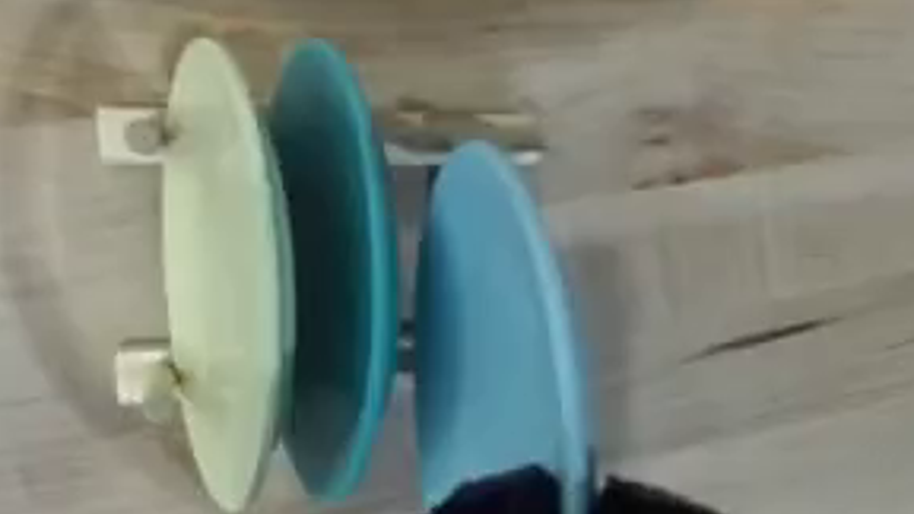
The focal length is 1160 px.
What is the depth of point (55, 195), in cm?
32.9
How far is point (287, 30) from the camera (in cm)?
33.9
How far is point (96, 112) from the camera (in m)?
0.32
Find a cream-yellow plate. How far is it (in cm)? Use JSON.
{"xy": [226, 258], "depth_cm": 27.0}
